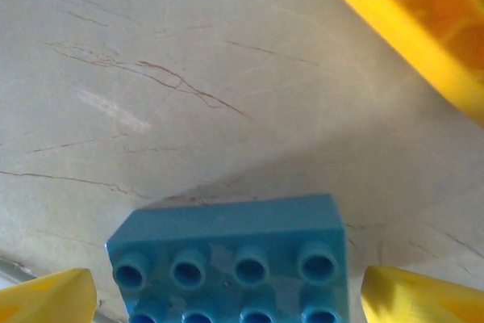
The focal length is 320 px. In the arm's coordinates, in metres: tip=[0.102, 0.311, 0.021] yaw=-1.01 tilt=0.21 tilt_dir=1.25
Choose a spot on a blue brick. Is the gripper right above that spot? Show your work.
Blue brick: at (255, 267)
Spot straight below the gripper: (227, 283)
Error right in the image: about 0.008 m
Error up in the image: about 0.011 m
Image right, in the arm's axes = (cos(yaw), sin(yaw)) = (cos(-1.01), sin(-1.01)) = (0.532, -0.847)
Image up, in the arm's axes = (-sin(yaw), cos(yaw)) = (0.847, 0.532)
Move = error right * image right + error up * image up = 0.008 * (0.532, -0.847) + 0.011 * (0.847, 0.532) = (0.014, -0.001) m
Target = tip + move = (0.102, 0.311) + (0.014, -0.001) = (0.116, 0.310) m
Distance to move = sqrt(0.014^2 + (-0.001)^2) = 0.014 m
Lined up (within 0.02 m)? 0.014 < 0.02, so yes
